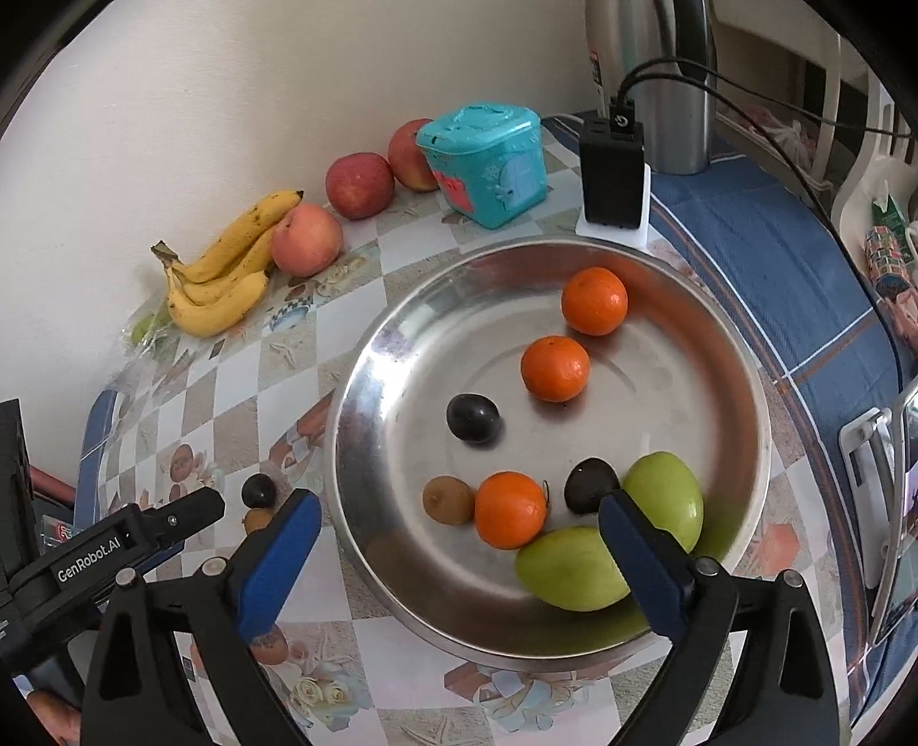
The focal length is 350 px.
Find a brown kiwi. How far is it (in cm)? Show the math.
Location: (448, 500)
Endpoints: (446, 524), (450, 475)
Span in pixels = sqrt((450 - 446)^2 + (524 - 475)^2) = 49 px
Real span ≈ 2.5 cm
Depth = focal length * real span / span in pixels = 350 * 2.5 / 49 = 17.9 cm
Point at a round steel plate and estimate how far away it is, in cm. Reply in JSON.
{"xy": [402, 356], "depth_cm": 22.0}
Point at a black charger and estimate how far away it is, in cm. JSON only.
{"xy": [611, 167], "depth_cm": 15.3}
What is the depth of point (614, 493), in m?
0.101
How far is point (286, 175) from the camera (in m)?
0.330
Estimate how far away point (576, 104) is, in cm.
31.7
